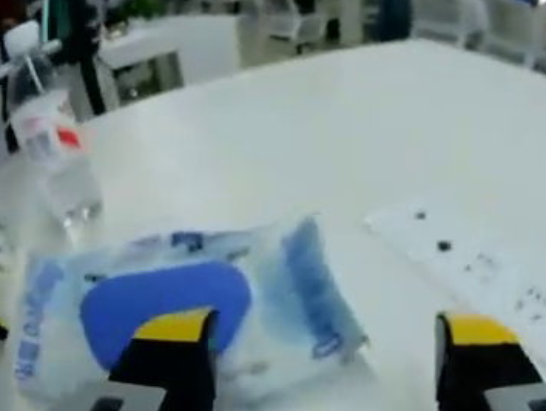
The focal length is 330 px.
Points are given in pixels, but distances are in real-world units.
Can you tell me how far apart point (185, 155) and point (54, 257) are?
0.570 feet

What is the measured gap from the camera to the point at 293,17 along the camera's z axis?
100.96 inches

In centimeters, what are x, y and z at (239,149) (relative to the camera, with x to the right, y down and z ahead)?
(-3.5, -5.7, 33.4)

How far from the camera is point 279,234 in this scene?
221mm

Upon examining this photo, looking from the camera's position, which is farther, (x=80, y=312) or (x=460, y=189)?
(x=460, y=189)

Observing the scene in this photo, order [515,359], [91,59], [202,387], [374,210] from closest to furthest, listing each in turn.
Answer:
[515,359], [202,387], [374,210], [91,59]

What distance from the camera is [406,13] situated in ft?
8.05

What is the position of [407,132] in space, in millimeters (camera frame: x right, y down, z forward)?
(143, -77, 322)

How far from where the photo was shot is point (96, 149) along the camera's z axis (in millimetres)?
392

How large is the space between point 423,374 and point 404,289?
55 mm

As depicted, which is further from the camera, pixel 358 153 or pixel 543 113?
pixel 543 113

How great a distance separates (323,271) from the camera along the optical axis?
16.1cm

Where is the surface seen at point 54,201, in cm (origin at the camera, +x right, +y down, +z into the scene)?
(-19.3, 0.2, 24.1)

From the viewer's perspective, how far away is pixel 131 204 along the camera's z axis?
27.8 centimetres

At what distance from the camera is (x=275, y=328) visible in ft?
0.51

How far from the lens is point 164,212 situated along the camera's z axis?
0.863 ft

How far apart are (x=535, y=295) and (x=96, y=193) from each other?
1.139 feet

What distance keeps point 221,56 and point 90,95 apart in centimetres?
132.9

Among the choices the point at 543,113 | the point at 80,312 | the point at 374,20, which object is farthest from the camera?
the point at 374,20

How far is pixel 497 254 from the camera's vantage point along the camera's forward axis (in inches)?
6.95

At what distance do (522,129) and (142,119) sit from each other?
51.5 cm

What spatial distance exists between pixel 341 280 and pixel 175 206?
153mm

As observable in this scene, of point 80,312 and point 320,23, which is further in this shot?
point 320,23
